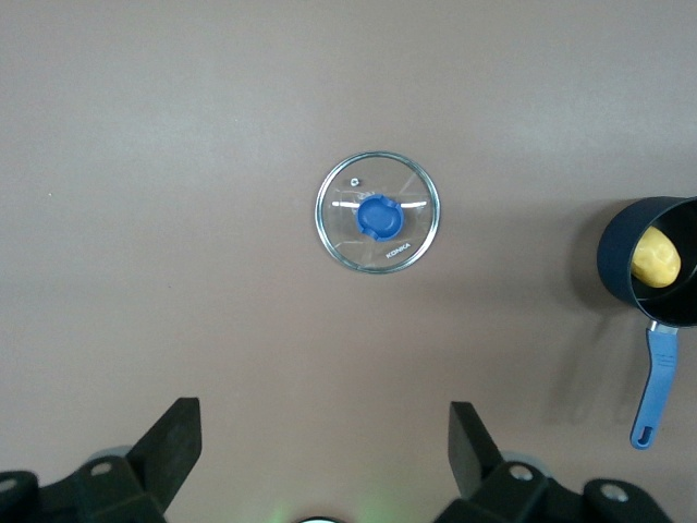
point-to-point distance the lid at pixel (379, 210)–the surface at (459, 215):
0.128 m.
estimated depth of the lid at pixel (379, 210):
0.543 m.
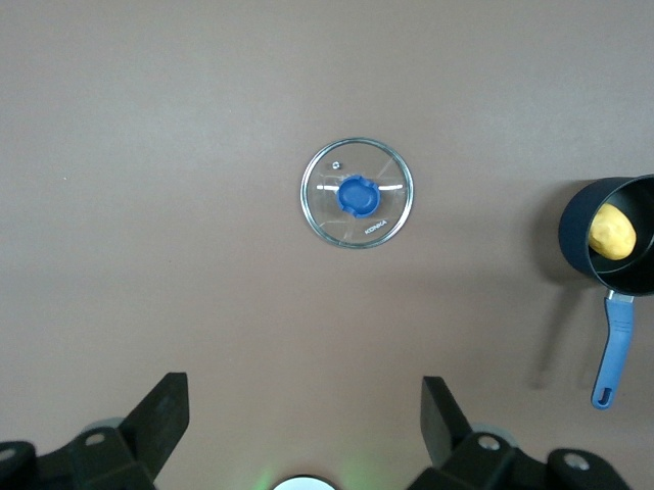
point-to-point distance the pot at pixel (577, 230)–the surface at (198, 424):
0.698 m.
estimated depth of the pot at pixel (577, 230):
0.566 m.
